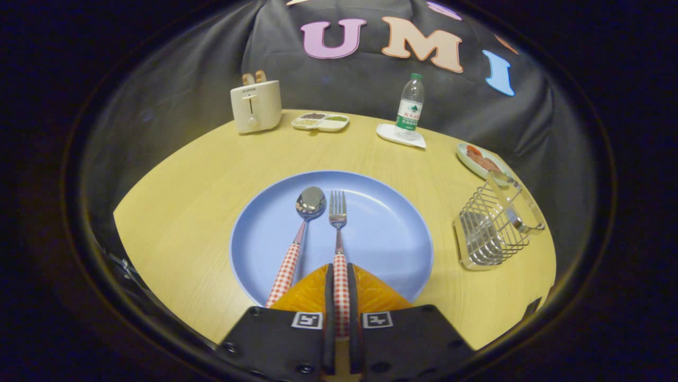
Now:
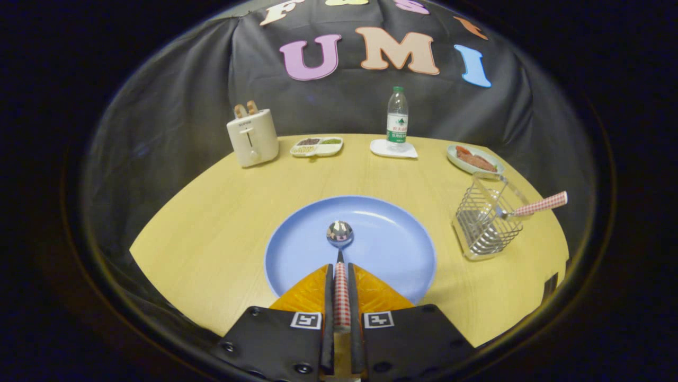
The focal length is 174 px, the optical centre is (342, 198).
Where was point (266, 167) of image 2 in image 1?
[263, 136]
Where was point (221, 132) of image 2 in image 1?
[227, 102]
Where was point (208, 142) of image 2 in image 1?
[212, 111]
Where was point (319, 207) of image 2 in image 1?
[309, 179]
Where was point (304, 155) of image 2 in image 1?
[305, 127]
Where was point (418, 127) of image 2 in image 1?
[430, 120]
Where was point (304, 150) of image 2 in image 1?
[306, 123]
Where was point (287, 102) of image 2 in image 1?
[299, 77]
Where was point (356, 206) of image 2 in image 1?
[351, 184]
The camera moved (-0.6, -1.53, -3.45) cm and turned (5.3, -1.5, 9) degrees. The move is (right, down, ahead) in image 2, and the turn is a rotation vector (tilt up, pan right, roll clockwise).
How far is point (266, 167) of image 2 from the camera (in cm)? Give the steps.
Match in image 1: (263, 136)
Lens distortion: too large to triangulate
Depth ≈ 46.4 cm
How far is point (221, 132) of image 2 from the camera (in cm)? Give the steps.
Match in image 1: (227, 102)
Lens distortion: too large to triangulate
Depth ≈ 75.6 cm
